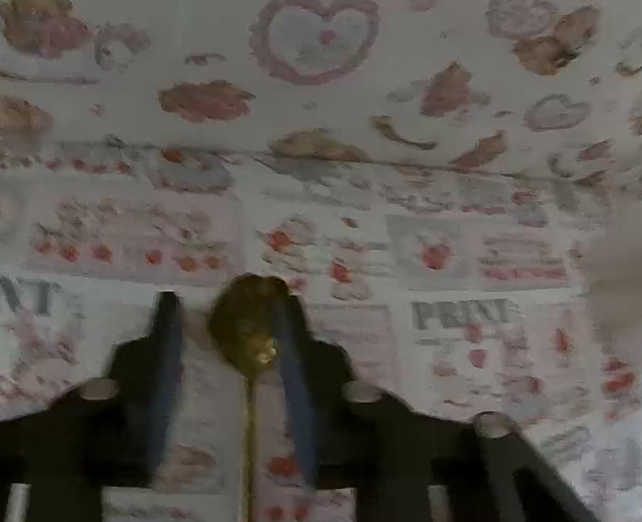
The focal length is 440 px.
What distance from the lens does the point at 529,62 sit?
0.14m

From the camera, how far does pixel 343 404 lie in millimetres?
85

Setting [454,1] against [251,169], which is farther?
[251,169]

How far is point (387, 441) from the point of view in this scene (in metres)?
0.08

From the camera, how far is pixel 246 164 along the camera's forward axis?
0.16m

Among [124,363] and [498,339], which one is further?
[498,339]

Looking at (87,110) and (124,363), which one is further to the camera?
(87,110)

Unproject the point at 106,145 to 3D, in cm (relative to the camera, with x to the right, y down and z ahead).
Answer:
(-7.4, -3.9, 13.6)

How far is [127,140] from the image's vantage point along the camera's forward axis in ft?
0.45

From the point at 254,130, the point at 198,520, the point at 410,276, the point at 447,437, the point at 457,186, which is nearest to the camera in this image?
the point at 447,437

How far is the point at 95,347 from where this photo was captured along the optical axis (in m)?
0.11

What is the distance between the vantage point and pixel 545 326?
188mm

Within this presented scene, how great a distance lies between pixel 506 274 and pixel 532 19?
110 mm

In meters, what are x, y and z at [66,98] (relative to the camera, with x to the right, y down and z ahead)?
(-0.074, -0.047, 0.107)

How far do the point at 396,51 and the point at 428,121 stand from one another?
1.66 inches

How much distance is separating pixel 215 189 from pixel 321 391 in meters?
0.09

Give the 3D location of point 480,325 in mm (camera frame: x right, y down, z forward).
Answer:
(66, 28, 172)

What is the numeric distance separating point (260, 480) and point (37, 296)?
0.282 ft

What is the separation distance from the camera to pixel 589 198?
0.839ft

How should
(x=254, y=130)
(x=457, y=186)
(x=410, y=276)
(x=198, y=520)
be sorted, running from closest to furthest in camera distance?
(x=198, y=520)
(x=254, y=130)
(x=410, y=276)
(x=457, y=186)

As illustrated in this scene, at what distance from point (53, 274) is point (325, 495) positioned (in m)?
0.11

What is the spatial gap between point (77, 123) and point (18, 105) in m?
0.02

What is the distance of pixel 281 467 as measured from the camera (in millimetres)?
121
